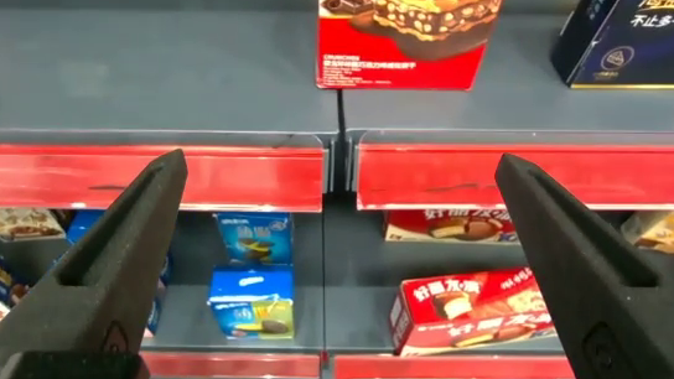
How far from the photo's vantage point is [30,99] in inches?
8.68

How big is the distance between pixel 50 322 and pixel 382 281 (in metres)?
0.529

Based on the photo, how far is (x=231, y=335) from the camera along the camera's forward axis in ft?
1.636

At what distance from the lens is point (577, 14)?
237 mm

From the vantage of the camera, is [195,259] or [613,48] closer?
[613,48]

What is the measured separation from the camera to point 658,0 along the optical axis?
0.205 m

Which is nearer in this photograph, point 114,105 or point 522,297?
point 114,105

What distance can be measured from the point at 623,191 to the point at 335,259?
40.5 centimetres

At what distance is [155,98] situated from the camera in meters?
0.226

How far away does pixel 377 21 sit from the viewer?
0.205 meters

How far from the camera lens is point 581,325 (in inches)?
3.46

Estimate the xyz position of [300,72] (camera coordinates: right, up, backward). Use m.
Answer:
(-0.023, 0.072, -0.245)

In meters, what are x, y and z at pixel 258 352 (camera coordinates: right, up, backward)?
(-0.100, -0.206, -0.512)

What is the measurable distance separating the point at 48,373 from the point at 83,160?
0.602 ft

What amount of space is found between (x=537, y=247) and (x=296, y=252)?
0.506 metres

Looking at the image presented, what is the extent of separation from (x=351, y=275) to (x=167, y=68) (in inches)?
16.04

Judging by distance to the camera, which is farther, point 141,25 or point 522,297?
point 522,297

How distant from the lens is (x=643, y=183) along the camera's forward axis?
9.06 inches

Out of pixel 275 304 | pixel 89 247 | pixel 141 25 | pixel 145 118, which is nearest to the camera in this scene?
pixel 89 247

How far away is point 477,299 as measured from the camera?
464mm

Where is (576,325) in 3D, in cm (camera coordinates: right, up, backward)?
(5.1, -2.9, -9.0)

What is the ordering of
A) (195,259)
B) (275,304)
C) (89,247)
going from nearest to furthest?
(89,247), (275,304), (195,259)

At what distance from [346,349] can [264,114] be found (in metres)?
0.388
